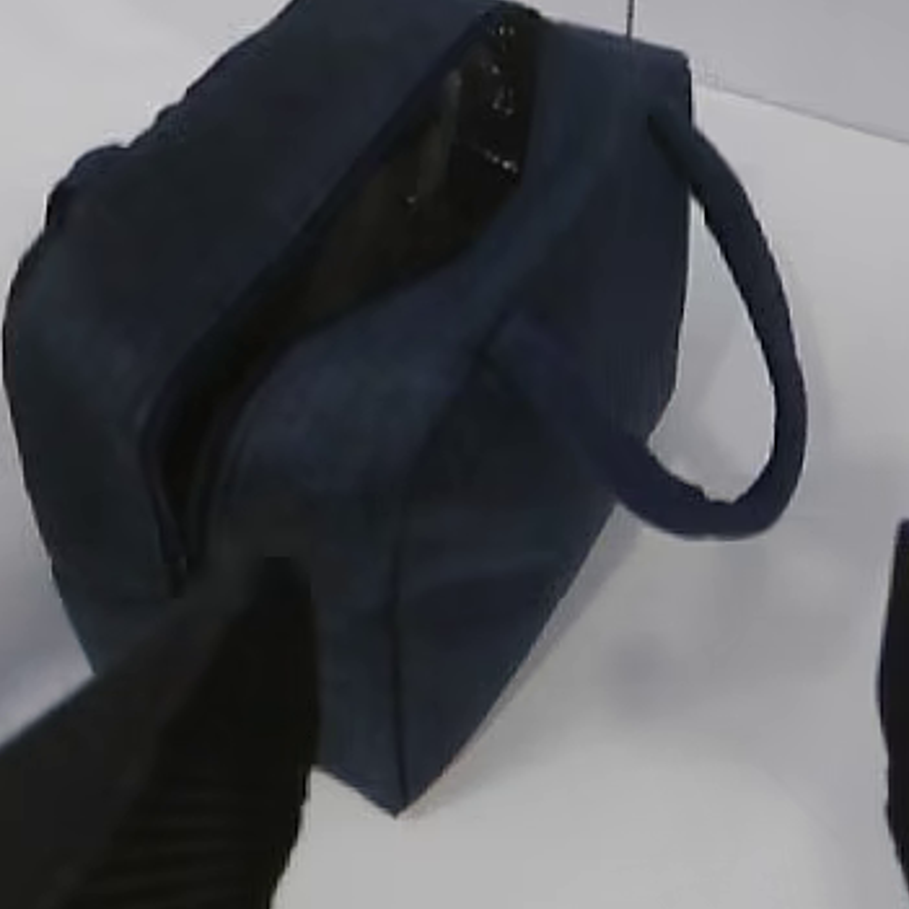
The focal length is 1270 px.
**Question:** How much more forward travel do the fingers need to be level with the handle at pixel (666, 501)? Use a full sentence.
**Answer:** In the gripper's forward direction, the gap from the tips to the handle at pixel (666, 501) measures 17.8 cm.

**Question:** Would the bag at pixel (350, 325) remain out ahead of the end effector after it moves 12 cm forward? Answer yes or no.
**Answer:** yes

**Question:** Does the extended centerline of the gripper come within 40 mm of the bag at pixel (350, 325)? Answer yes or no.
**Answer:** no

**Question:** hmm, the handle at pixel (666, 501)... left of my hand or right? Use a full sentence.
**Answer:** Aligning the TCP with the handle at pixel (666, 501) requires a shift to the right.

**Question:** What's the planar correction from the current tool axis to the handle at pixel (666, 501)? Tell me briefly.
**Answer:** It's 2.2 cm right and 9.7 cm down.

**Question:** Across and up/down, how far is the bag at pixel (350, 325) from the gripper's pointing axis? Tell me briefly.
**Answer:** Move 5.7 cm left and 5.4 cm down.

